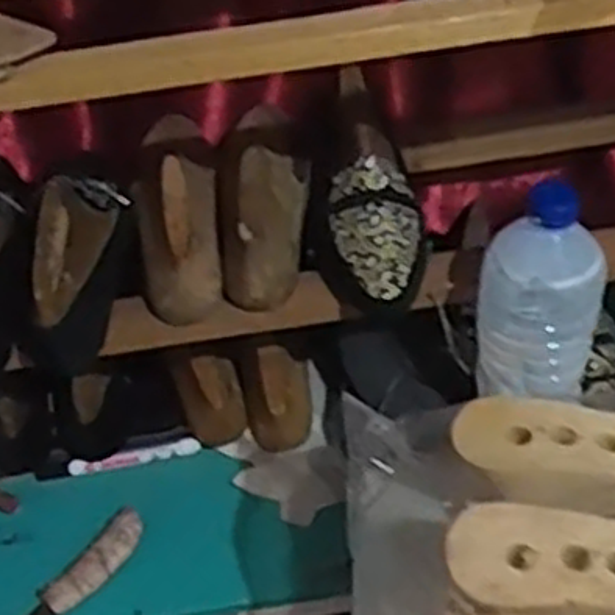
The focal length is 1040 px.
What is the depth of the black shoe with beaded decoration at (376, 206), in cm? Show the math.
Opposite edges: (341, 68), (391, 316)
True span ≈ 20.3 cm
Span in the image = √((391 − 341)² + (316 − 68)²) = 253 px
Depth = focal length × true span / span in the image = 1040 × 20.3 / 253 = 83.4 cm
